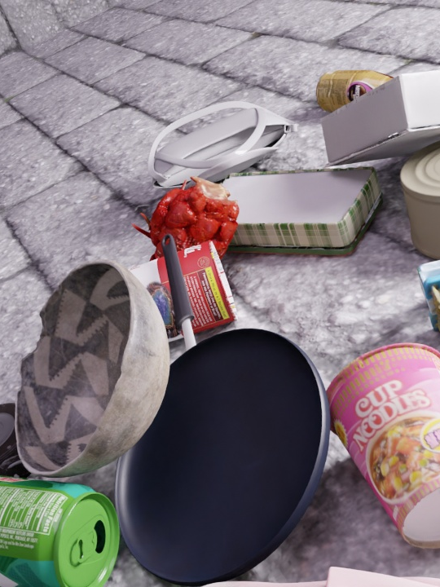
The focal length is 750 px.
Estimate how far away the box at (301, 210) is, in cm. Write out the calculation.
Edges: (230, 196), (380, 188)
True size: about 17.3 cm
Size in the image = sqrt((380 - 230)^2 + (196 - 188)^2) = 150 px
Distance = focal length * true size / size in the image = 750 * 17.3 / 150 = 86.5 cm
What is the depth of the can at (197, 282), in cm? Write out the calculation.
Edges: (131, 272), (213, 243)
True size: about 8.9 cm
Size in the image = sqrt((213 - 131)^2 + (272 - 243)^2) = 87 px
Distance = focal length * true size / size in the image = 750 * 8.9 / 87 = 76.7 cm
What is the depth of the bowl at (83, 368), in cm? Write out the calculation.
Edges: (109, 261), (79, 474)
True size: about 17.6 cm
Size in the image = sqrt((109 - 79)^2 + (474 - 261)^2) = 215 px
Distance = focal length * true size / size in the image = 750 * 17.6 / 215 = 61.4 cm
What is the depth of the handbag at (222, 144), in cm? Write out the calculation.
Edges: (154, 184), (290, 120)
True size: about 19.5 cm
Size in the image = sqrt((290 - 154)^2 + (184 - 120)^2) = 150 px
Distance = focal length * true size / size in the image = 750 * 19.5 / 150 = 97.5 cm
